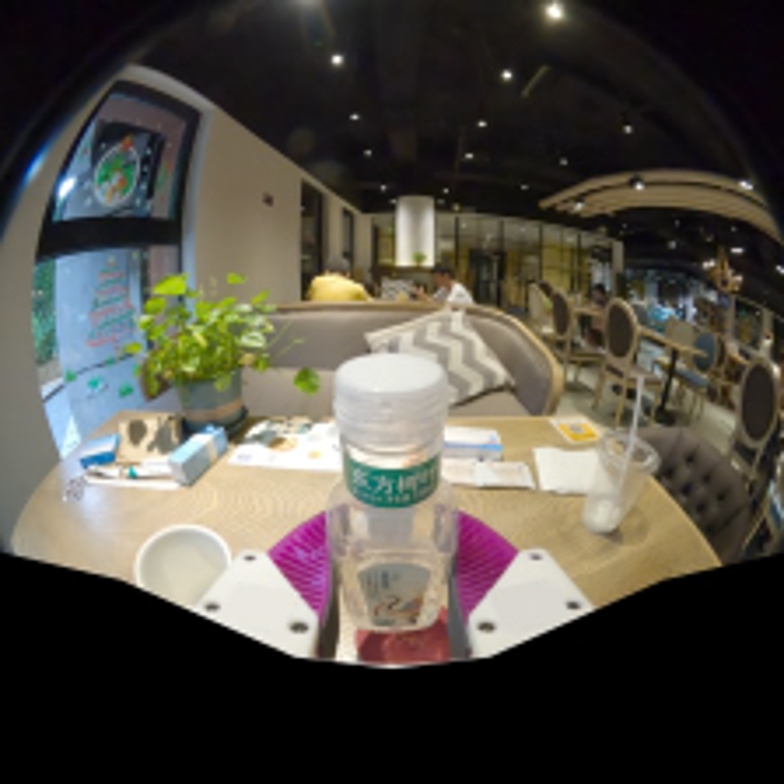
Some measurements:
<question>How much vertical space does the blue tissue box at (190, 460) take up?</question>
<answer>1.7 in</answer>
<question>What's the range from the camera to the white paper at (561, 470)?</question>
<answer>15.9 in</answer>
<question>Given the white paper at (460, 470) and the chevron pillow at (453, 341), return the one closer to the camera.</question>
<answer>The white paper</answer>
